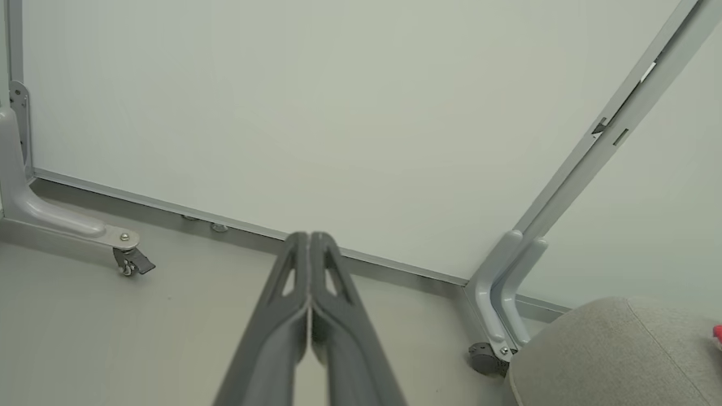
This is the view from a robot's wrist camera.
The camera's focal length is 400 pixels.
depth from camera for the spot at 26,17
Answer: It's about 51.7 cm away.
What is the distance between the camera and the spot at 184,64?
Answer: That's 59.7 cm.
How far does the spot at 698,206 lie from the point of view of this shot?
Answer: I'd say 90.9 cm.
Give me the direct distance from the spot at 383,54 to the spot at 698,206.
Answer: It's about 75.0 cm.
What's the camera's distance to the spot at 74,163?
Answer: Roughly 64.6 cm.
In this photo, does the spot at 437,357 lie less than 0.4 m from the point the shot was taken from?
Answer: no
